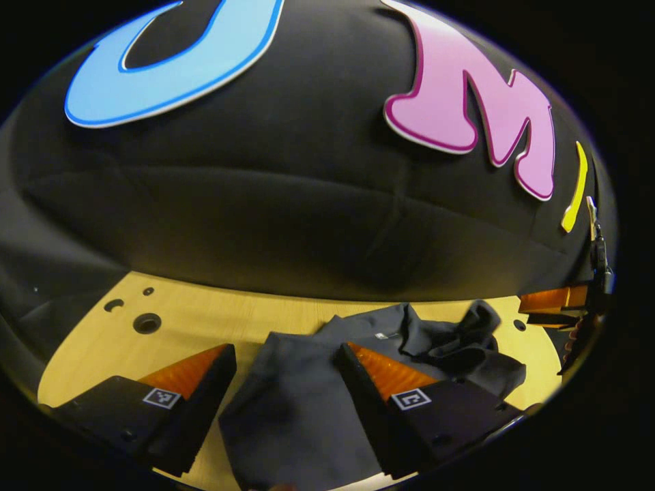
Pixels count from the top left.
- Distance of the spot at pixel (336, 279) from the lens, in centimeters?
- About 33 cm from the camera.
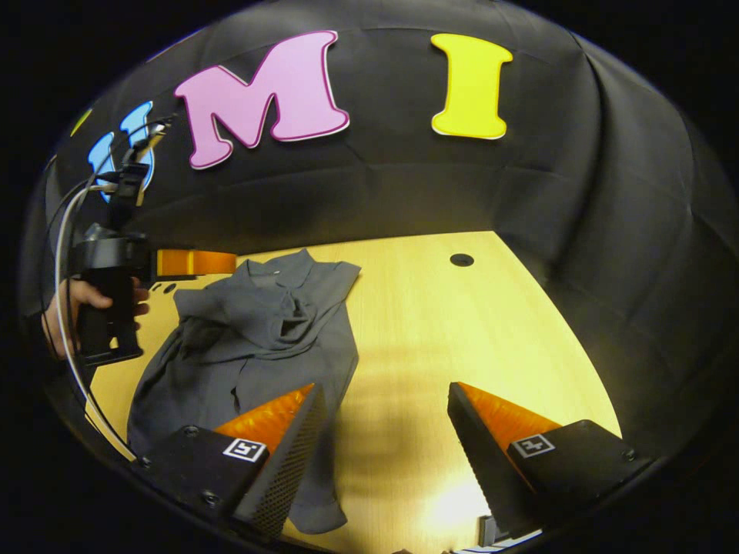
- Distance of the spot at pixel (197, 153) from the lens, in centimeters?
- About 37 cm from the camera.
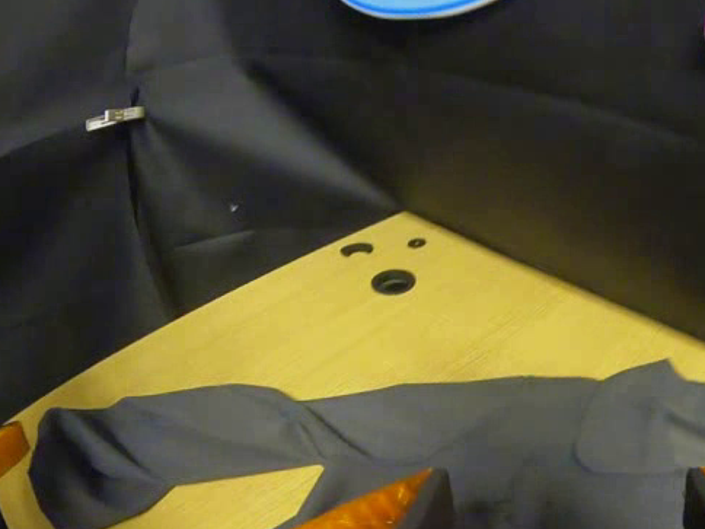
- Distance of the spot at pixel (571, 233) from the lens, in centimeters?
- About 43 cm from the camera.
